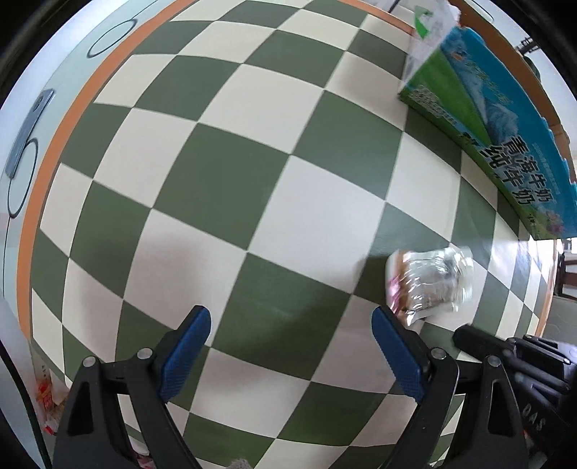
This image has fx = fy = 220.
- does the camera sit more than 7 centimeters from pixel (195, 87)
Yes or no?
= yes
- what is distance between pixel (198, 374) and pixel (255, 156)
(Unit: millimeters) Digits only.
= 171
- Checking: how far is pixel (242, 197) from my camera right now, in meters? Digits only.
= 0.148
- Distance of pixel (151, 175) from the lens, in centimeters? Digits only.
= 14.0
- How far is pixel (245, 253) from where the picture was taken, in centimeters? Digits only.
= 14.8
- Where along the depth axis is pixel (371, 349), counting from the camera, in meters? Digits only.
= 0.157
